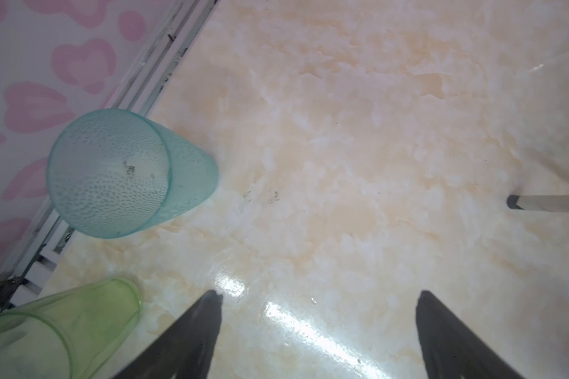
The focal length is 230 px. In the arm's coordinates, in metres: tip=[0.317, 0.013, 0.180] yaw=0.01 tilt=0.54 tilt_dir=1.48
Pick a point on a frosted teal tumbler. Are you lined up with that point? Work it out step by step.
Frosted teal tumbler: at (128, 175)
Going straight down, the gripper lands at: (304, 230)
Gap right in the picture ~ -0.115 m
Gap up in the picture ~ 0.053 m
Picture right, in the arm's axes = (cos(yaw), sin(yaw)) = (cos(0.01), sin(0.01)) = (1.000, 0.010)
Picture up, in the arm's axes = (-sin(yaw), cos(yaw)) = (-0.010, 1.000)
Move = gap right * picture right + gap up * picture up = -0.115 * (1.000, 0.010) + 0.053 * (-0.010, 1.000) = (-0.116, 0.052) m
Goal = tip + move = (0.317, 0.013) + (-0.116, 0.052) = (0.201, 0.065) m
Distance to move = sqrt((-0.116)**2 + 0.052**2) = 0.127 m
Lined up (within 0.02 m)? 0.127 >= 0.02, so no
